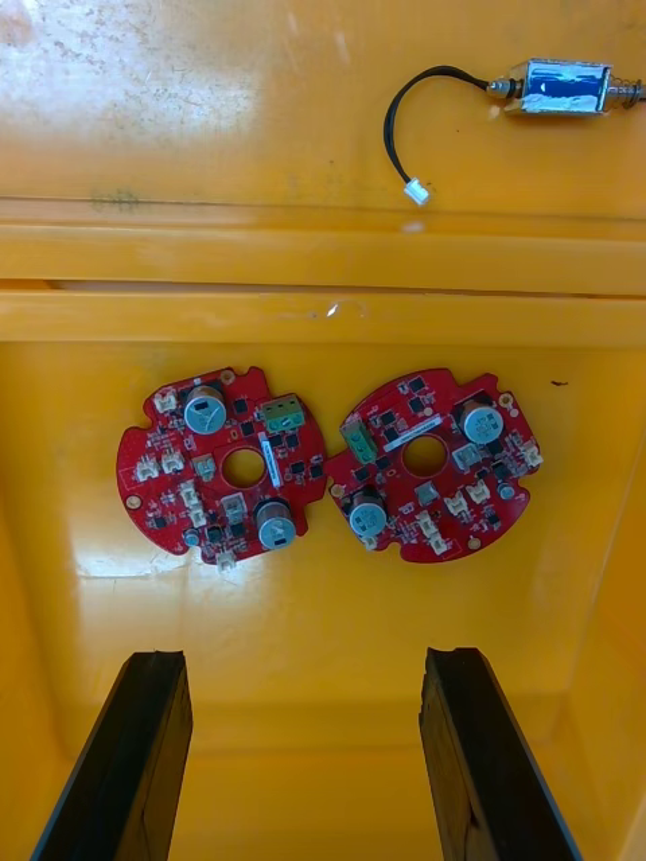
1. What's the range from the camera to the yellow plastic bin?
The yellow plastic bin sits about 5.7 in away.
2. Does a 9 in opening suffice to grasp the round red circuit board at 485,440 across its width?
yes
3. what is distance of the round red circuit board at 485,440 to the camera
I'd say 8.5 in.
